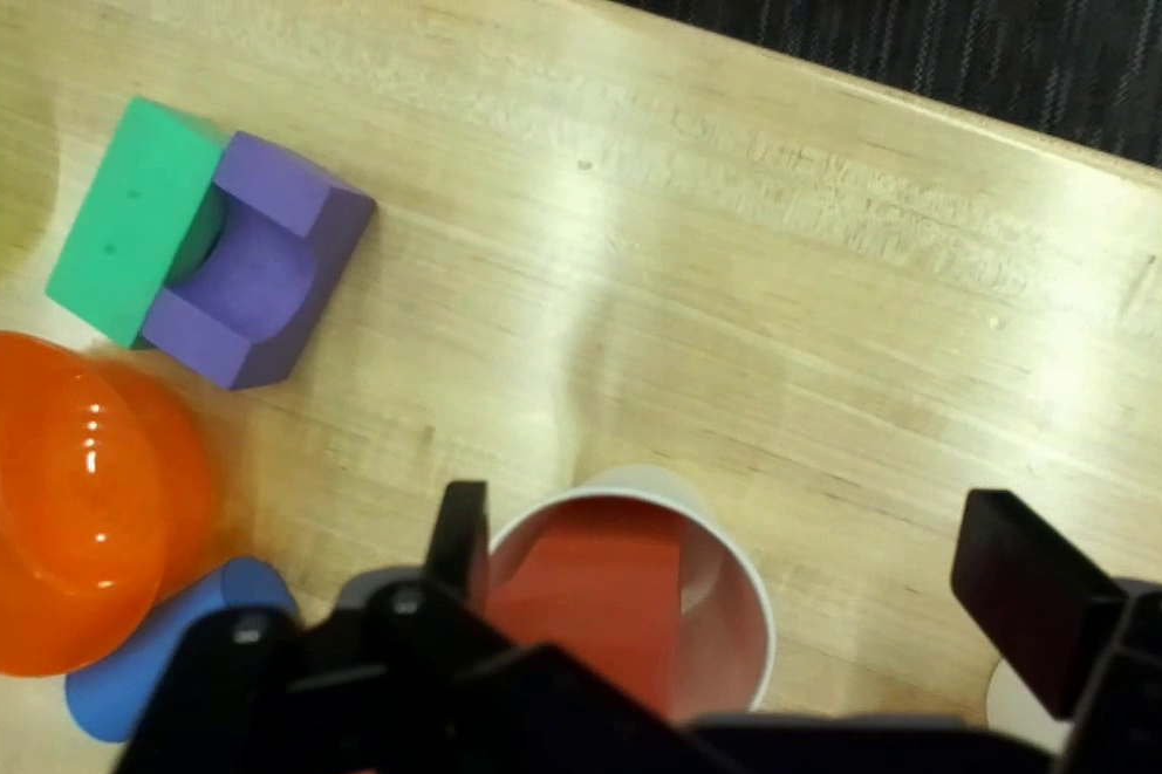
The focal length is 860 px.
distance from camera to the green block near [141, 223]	281 mm
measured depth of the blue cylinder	297 mm
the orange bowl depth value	337 mm
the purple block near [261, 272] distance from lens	294 mm
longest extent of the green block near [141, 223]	78 mm
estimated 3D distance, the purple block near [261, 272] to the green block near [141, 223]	40 mm
